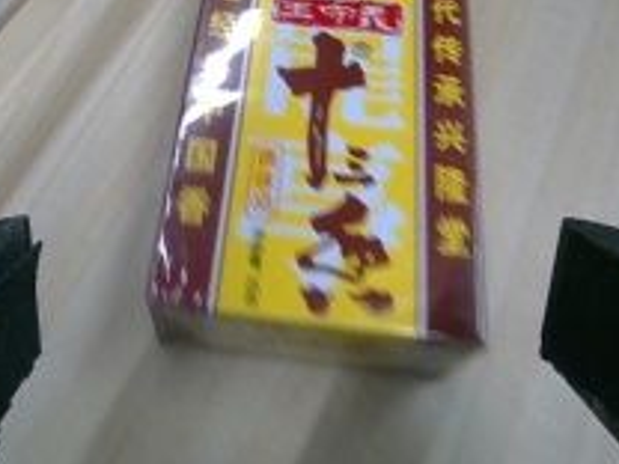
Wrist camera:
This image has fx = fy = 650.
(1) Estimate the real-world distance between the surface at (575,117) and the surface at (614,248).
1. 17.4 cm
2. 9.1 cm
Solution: 2
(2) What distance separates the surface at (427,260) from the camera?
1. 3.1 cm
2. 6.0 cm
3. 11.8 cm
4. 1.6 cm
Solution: 3
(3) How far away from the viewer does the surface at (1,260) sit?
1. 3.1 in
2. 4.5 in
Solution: 1
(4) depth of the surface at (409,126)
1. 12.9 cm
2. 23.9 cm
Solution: 1
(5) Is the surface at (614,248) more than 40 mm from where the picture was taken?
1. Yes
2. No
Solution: 1
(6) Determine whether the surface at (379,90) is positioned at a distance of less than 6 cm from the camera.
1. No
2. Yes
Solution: 1
